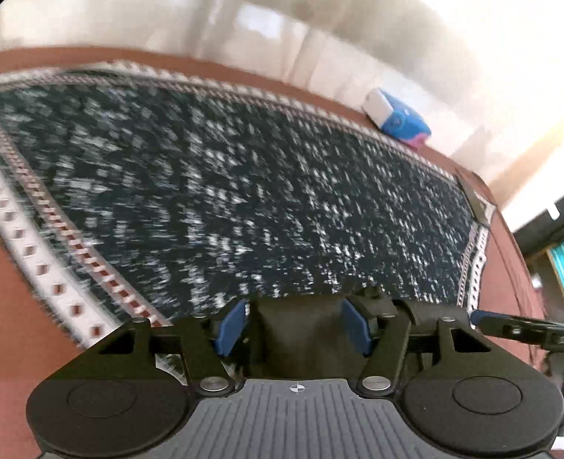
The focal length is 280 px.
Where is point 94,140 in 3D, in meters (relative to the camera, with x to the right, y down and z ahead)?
(-0.179, -0.085, 0.207)

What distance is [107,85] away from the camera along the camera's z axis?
0.250 meters

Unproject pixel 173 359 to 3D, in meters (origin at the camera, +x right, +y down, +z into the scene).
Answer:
(-0.066, 0.078, 0.143)

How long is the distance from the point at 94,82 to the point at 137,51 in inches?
5.19

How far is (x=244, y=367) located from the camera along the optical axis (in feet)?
0.500

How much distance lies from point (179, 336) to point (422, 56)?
579 mm

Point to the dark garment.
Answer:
[302, 341]

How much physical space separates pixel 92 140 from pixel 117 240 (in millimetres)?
114

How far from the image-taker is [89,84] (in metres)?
0.239

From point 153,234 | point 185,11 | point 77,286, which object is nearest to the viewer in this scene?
point 77,286

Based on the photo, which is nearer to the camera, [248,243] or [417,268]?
[248,243]

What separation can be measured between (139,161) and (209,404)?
22.4 cm

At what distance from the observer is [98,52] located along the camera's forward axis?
0.949 ft

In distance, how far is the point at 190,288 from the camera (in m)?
0.182

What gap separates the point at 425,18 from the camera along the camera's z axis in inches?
12.90

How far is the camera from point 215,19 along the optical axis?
322mm

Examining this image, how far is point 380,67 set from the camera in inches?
16.92

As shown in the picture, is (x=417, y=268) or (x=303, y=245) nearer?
(x=303, y=245)
